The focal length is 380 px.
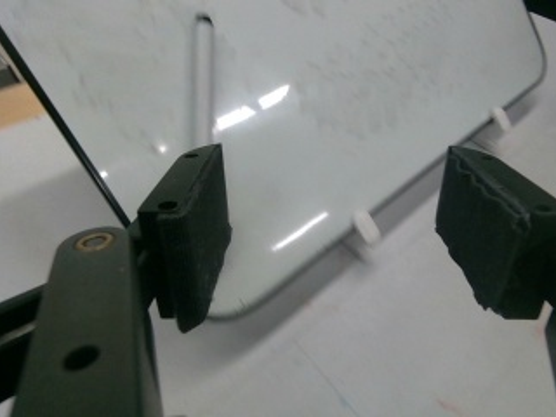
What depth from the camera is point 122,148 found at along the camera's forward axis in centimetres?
18.1

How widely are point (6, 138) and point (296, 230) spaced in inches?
10.69

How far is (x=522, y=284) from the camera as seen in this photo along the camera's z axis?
0.077m

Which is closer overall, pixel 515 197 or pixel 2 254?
pixel 515 197

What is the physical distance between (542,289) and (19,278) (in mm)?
276

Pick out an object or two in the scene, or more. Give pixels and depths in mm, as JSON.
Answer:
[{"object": "pale stick", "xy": [202, 79], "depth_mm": 200}]

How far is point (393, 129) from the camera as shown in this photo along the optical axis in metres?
0.251

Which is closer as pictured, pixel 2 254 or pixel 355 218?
pixel 355 218

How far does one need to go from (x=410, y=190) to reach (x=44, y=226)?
26.6cm

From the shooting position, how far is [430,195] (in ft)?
0.938

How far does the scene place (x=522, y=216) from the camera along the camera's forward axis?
0.074 metres

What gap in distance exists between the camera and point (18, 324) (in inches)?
2.85

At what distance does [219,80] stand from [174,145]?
0.144 ft

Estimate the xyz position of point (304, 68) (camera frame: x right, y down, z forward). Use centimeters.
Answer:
(1.7, -8.4, 22.7)

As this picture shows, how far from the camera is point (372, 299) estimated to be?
0.760ft

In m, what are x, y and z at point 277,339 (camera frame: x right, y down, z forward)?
(0.000, 0.075, 0.217)

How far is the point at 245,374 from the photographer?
205 millimetres

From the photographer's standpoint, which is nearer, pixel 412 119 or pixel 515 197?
pixel 515 197
